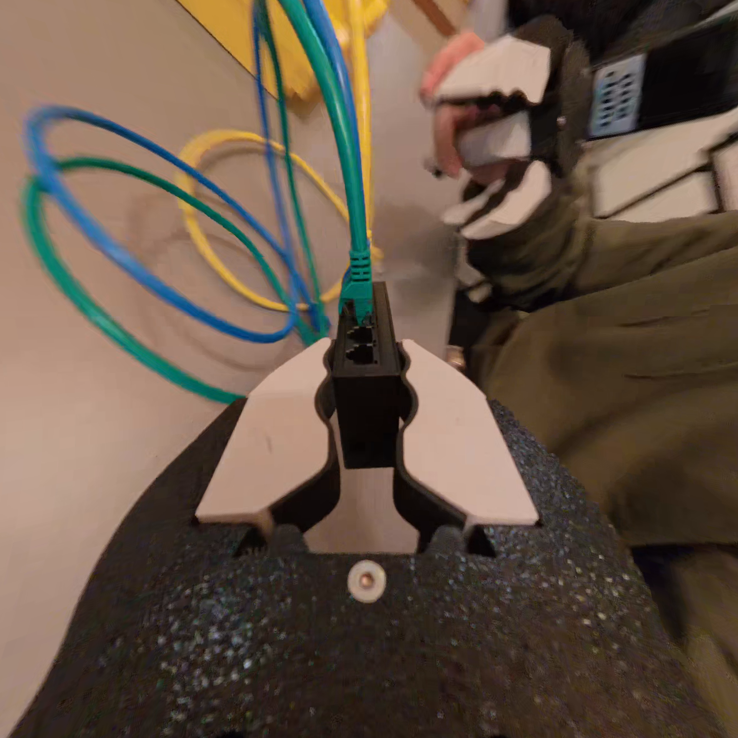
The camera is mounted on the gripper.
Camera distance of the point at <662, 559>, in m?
about 0.262 m

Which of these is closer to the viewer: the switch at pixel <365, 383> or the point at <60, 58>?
the switch at pixel <365, 383>

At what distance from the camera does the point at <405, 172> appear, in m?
about 0.415 m

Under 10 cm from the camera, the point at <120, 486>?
no

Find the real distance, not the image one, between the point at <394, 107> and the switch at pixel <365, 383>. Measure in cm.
about 49.1 cm

